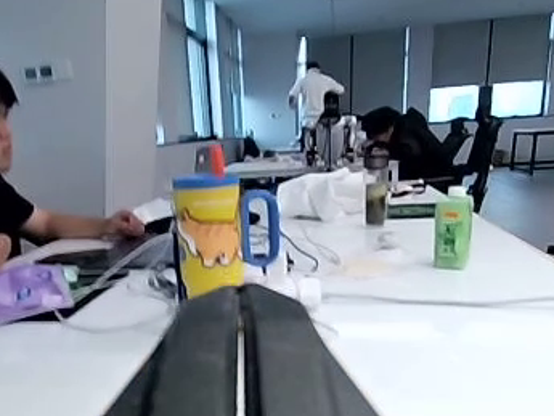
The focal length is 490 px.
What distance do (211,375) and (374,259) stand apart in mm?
951

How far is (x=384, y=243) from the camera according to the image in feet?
3.664

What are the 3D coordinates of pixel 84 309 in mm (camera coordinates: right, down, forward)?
(-312, 162, 750)

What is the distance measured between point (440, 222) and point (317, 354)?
85.5 centimetres

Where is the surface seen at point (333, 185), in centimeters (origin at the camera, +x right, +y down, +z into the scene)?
(16.5, -6.3, 151.5)

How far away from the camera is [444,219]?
0.874 m

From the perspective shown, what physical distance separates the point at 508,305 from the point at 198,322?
2.366 ft

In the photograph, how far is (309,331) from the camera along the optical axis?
76 millimetres

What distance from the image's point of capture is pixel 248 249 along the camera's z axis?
0.635m

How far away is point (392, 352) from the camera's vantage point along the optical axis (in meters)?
0.565

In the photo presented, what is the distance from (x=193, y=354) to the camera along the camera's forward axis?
0.067 m

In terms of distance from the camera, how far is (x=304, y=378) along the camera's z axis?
0.213 ft

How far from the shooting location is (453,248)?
0.872m

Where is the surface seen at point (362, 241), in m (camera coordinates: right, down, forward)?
(0.194, 0.080, 1.148)

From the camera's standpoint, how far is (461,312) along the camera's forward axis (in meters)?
0.683

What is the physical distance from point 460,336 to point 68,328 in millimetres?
530
